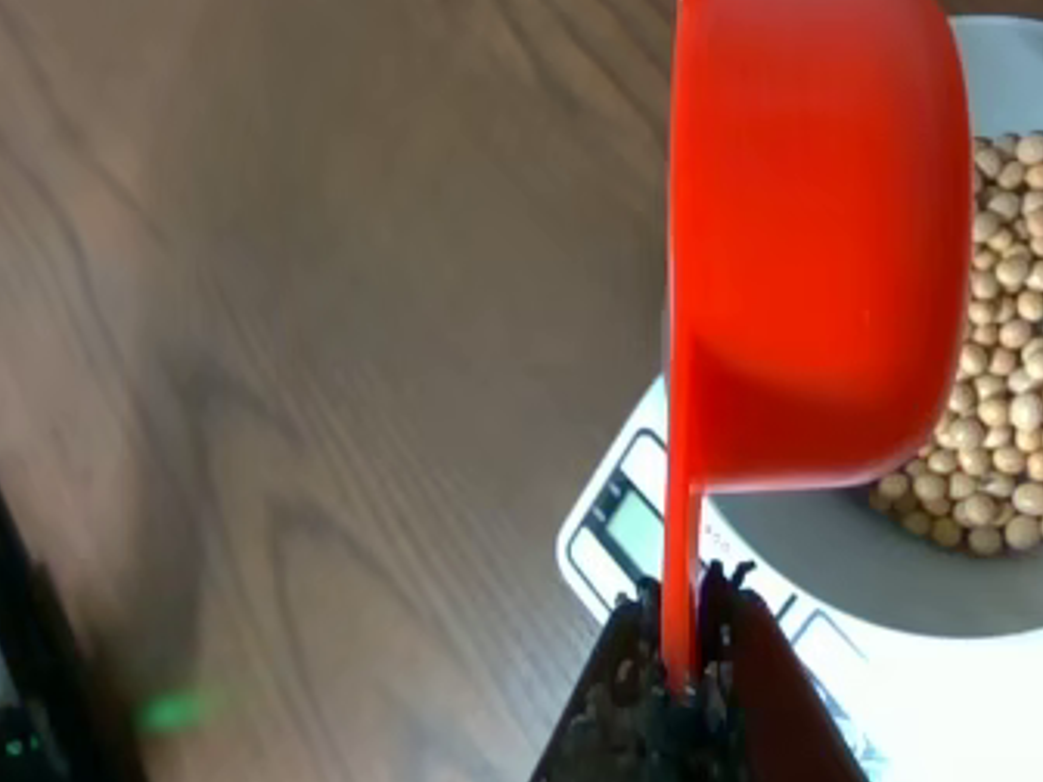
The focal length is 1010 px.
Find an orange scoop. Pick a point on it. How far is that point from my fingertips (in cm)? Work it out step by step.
Where the fingertips would meet: at (658, 687), depth ~ 9.5 cm
Orange scoop: at (817, 94), depth ~ 9.3 cm
Ahead = object depth - fingertip depth = 9.3 - 9.5 = -0.2 cm
Right of the fingertips ~ 1.5 cm
Down from the fingertips ~ -5.5 cm
Total distance = sqrt(ahead**2 + right**2 + down**2) = sqrt((-0.2)**2 + 1.5**2 + (-5.5)**2) = 5.7 cm
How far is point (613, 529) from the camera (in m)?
0.309
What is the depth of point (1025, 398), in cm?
21.0
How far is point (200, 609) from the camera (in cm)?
45.0
